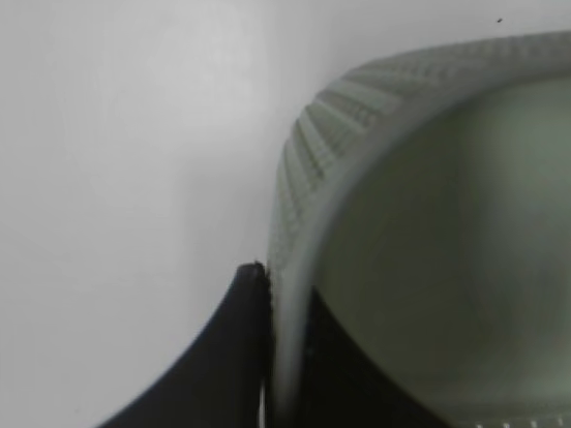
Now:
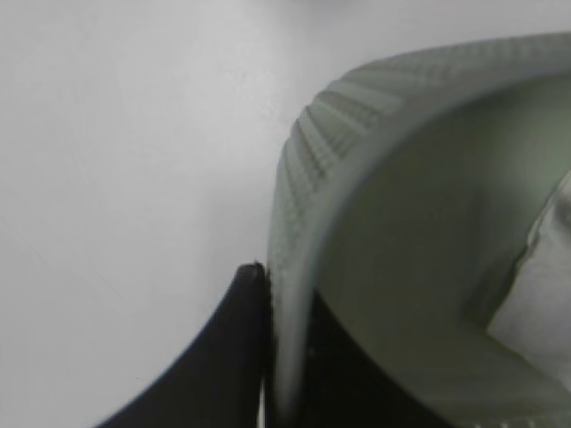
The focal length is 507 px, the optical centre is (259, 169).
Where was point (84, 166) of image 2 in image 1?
[22, 147]
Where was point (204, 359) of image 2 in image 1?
on the gripper
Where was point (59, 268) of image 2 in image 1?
[10, 254]
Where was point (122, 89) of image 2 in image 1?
[53, 62]
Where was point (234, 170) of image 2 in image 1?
[180, 137]
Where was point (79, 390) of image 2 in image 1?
[46, 375]
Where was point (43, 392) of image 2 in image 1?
[10, 381]
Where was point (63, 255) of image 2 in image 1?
[13, 241]
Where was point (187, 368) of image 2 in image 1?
on the gripper
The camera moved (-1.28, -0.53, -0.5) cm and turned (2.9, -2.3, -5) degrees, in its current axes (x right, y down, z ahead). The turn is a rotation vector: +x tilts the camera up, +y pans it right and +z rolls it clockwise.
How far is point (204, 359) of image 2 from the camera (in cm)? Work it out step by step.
Same point in image 1: it moves with the camera, so can't triangulate
Depth ≈ 7.9 cm
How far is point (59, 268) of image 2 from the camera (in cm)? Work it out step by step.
Same point in image 1: (10, 254)
Lens distortion: small
Corrected for the turn = (10, 254) rotated by (-2.9, 2.3, 5) degrees = (25, 258)
Shift in x = 25 − 59 = -34 px
Pixels from centre = 25 − 259 = -234 px
Depth = (focal length × move right − pixels from centre × move ahead) ÷ shift = (507 × (-1.28) − (-234) × (-0.5)) ÷ (-34) = (-648.96 − 117) ÷ (-34) = -765.96 ÷ (-34) = 22.5 cm
